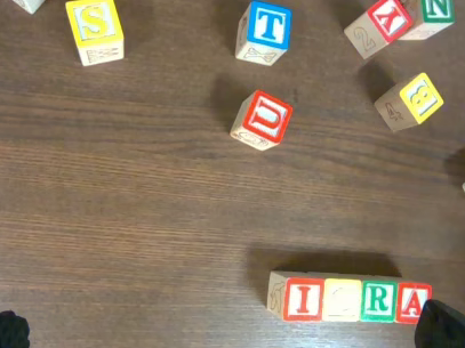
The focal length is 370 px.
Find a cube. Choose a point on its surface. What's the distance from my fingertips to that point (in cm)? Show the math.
Where the fingertips would meet: at (207, 330), depth ≈ 9.5 cm
Cube: at (91, 11), depth ≈ 23.4 cm
Forward = object depth - fingertip depth = 23.4 - 9.5 = 13.9 cm
Right of the fingertips ≈ -7.4 cm
Down from the fingertips ≈ -15.3 cm
Total distance = √(forward² + right² + down²) = √(13.9² + (-7.4)² + (-15.3)²) = 22.0 cm
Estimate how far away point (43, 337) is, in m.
0.25
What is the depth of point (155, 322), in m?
0.27
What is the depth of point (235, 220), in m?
0.28
